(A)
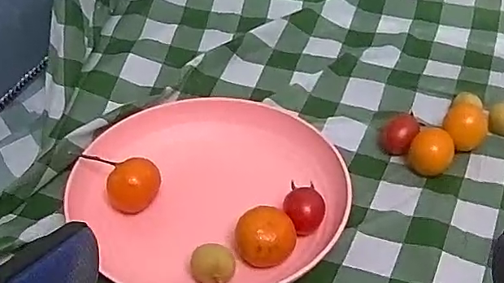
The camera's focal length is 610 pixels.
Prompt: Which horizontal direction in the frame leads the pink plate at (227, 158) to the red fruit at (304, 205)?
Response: right

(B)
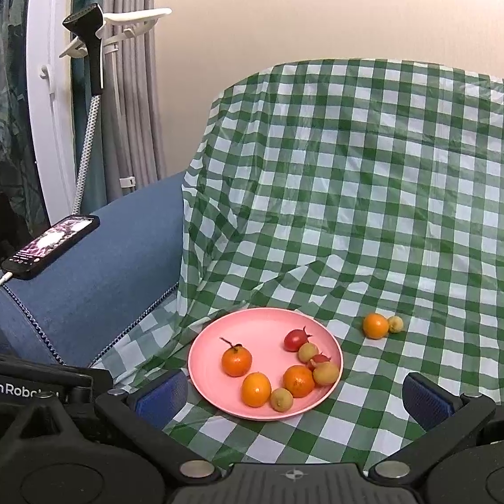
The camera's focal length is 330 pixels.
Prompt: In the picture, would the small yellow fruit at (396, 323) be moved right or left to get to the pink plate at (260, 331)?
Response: left

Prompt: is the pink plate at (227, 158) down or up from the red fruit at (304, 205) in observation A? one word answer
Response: up

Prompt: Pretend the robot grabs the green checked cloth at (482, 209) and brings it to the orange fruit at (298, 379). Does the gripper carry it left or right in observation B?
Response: left

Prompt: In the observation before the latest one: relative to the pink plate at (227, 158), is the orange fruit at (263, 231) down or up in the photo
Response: down

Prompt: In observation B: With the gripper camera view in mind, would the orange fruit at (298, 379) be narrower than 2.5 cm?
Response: no

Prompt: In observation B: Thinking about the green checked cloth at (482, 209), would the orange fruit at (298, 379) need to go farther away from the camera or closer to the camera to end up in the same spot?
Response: farther

